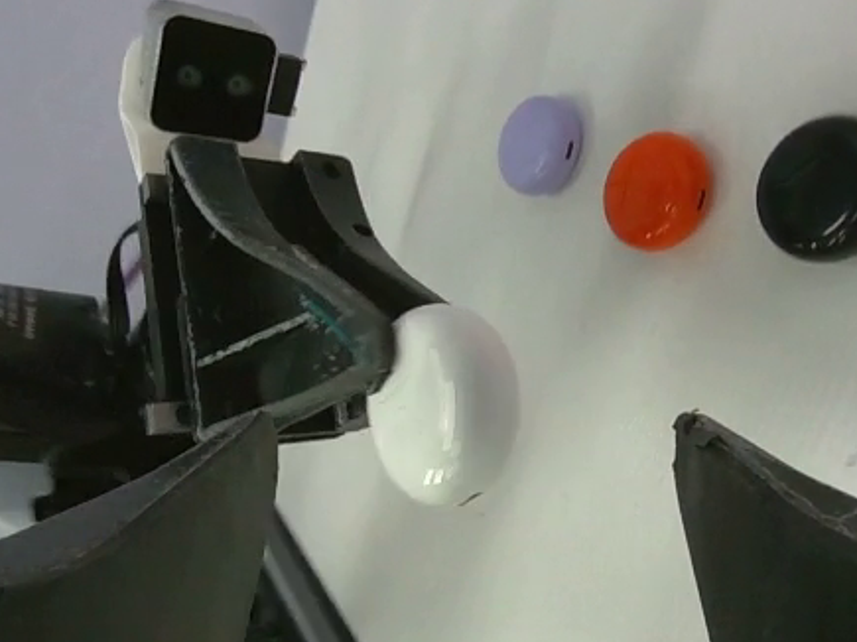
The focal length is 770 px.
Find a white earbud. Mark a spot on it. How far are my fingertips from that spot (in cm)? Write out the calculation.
Where the fingertips would meet: pixel (475, 430), depth ≈ 14.9 cm
White earbud: pixel (442, 418), depth ≈ 17.1 cm
Forward = object depth - fingertip depth = 17.1 - 14.9 = 2.2 cm
Right of the fingertips ≈ -0.8 cm
Down from the fingertips ≈ 0.0 cm
Distance = √(forward² + right² + down²) = √(2.2² + (-0.8)² + 0.0²) = 2.3 cm
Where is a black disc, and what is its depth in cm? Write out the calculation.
Position in the image: (832, 182)
Opposite edges: (831, 117), (831, 258)
Apparent size = 258 - 117 = 141 px
Real size ≈ 4.6 cm
Depth = focal length × real size / apparent size = 770 × 4.6 / 141 = 25.1 cm
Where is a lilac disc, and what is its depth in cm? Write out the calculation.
Position in the image: (538, 144)
Opposite edges: (540, 97), (540, 193)
Apparent size = 193 - 97 = 96 px
Real size ≈ 4.6 cm
Depth = focal length × real size / apparent size = 770 × 4.6 / 96 = 36.9 cm
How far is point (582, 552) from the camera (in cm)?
35.3
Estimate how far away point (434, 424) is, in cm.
17.2
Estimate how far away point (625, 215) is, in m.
0.319
